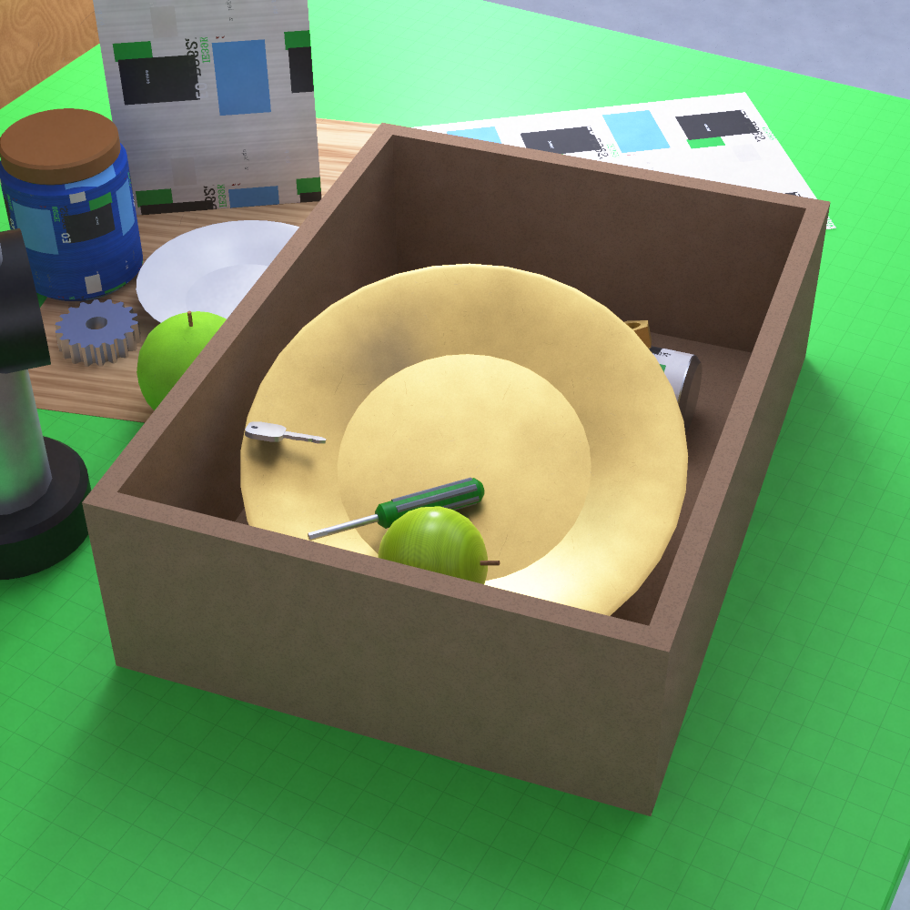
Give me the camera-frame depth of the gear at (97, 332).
Around 111.2 centimeters
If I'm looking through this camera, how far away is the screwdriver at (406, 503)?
Around 89.4 centimeters
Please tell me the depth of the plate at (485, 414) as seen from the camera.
Around 94.1 centimeters
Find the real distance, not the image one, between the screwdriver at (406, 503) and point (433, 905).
Around 21.5 centimeters
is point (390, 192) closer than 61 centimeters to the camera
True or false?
False
